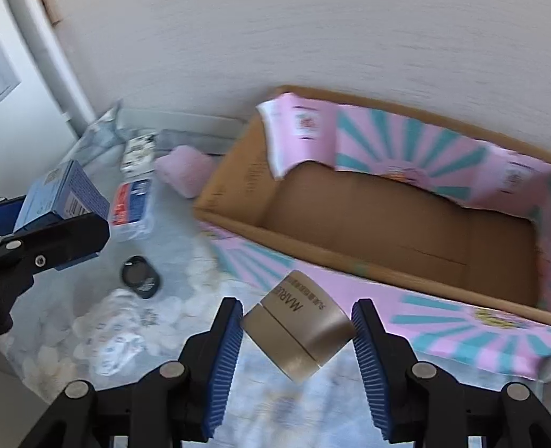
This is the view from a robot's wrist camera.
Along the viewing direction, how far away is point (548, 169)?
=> about 226 mm
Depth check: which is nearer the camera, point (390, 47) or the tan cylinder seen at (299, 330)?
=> the tan cylinder seen at (299, 330)
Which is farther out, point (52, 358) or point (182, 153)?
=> point (182, 153)
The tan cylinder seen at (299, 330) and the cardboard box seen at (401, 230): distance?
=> about 240 mm
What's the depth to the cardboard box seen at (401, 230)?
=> about 310 mm
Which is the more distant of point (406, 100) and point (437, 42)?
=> point (406, 100)
